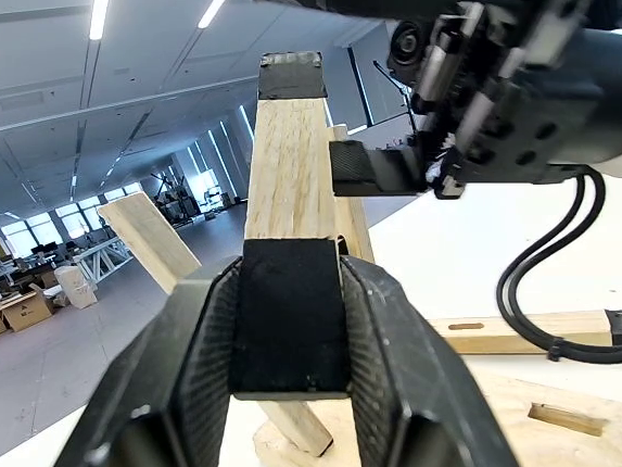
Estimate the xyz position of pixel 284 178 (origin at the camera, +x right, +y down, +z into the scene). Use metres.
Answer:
(-0.009, -0.019, 0.117)

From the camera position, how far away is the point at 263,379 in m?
0.08

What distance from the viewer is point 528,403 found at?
20.9cm

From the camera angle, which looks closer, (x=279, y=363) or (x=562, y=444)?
(x=279, y=363)

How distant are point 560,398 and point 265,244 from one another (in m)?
0.22

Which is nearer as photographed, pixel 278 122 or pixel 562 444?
pixel 278 122

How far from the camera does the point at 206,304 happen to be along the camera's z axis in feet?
0.23

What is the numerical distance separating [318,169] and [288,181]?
0.01 m

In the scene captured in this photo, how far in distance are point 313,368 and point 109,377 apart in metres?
0.04

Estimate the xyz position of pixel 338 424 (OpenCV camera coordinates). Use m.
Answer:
(0.021, 0.147, 0.247)

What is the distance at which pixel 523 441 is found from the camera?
19.0cm

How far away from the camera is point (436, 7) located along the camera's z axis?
126mm

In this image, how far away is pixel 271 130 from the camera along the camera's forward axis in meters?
0.13

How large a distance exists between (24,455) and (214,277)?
526 millimetres

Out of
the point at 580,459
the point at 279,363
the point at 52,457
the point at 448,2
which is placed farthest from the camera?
the point at 52,457

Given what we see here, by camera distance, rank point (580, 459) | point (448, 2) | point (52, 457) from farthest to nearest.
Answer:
point (52, 457), point (580, 459), point (448, 2)

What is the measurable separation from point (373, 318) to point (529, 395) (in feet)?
0.70

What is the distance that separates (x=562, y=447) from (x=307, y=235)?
200 mm

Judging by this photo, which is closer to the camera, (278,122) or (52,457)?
(278,122)

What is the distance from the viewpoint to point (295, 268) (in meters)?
0.09

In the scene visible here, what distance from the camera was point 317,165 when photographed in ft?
0.40

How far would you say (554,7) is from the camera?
0.12 metres

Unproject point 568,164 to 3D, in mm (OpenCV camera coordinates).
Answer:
(126, -33, 168)
